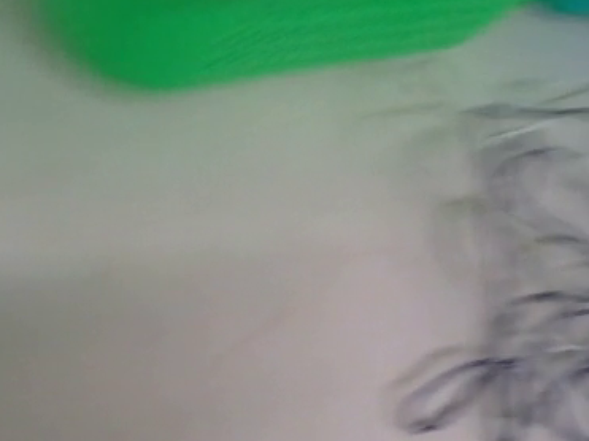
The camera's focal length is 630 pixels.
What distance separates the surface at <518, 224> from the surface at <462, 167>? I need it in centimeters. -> I get 3.3 cm.
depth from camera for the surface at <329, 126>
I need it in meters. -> It's roughly 0.249 m from the lens.
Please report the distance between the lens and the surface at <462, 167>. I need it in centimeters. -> Roughly 27.0 cm.
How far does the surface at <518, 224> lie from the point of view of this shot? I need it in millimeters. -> Somewhere near 268 mm.
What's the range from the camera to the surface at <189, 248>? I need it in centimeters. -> About 19.8 cm.
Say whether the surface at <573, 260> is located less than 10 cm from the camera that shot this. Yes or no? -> No.
